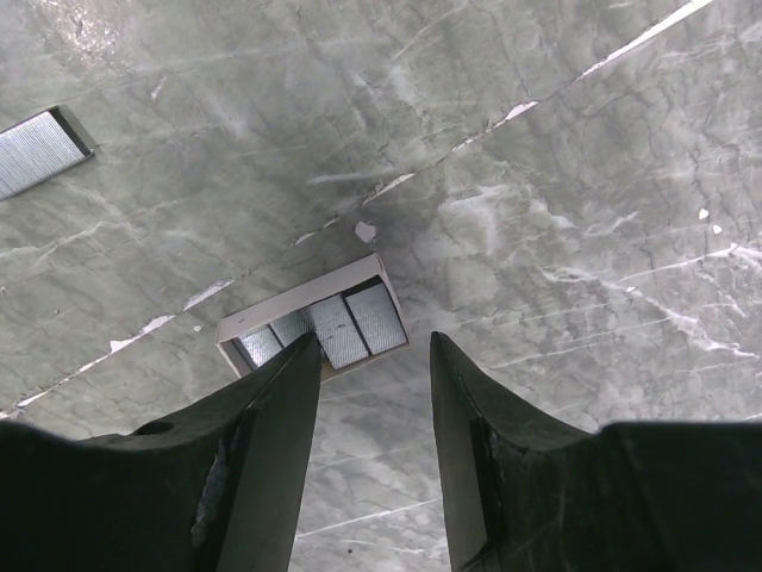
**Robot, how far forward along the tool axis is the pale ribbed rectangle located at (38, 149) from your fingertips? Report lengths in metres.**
roughly 0.014 m

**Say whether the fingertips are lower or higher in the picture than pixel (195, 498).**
higher

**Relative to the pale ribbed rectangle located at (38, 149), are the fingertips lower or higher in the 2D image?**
lower

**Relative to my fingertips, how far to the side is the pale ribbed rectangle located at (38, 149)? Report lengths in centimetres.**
7.9 cm to the left

